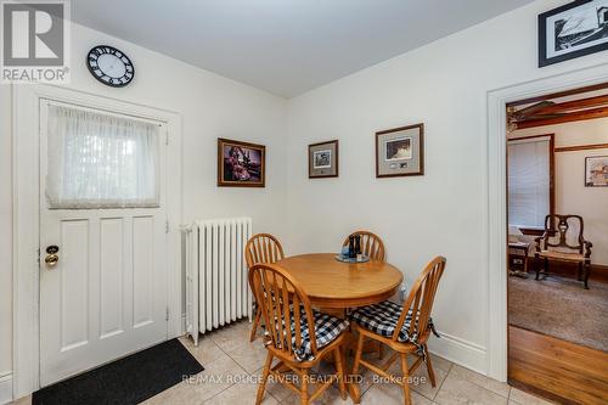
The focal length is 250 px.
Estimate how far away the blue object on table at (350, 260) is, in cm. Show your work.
Endpoints: (335, 257), (369, 259)
Physical size ≈ 31.3 cm
Size in the image = √((369 - 335)² + (259 - 257)²) = 34 px
Distance from the camera = focal length × physical size / size in the image = 250 × 31.3 / 34 = 230.1 cm
